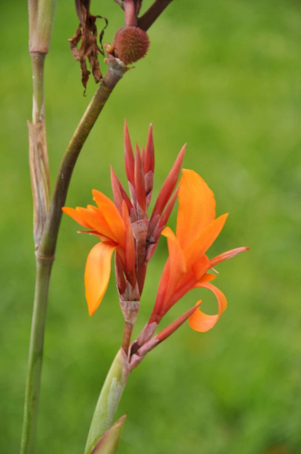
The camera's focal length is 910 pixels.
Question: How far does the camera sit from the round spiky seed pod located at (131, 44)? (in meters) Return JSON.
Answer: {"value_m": 0.543}

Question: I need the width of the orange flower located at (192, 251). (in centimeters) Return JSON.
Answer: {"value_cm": 5.0}

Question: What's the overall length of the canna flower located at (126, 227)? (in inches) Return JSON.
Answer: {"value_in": 5.0}

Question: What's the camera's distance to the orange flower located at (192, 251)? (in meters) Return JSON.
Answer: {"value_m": 0.588}

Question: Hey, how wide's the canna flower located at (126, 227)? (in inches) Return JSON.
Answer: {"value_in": 2.6}

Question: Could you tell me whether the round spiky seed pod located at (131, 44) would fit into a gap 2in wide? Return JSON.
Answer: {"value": true}

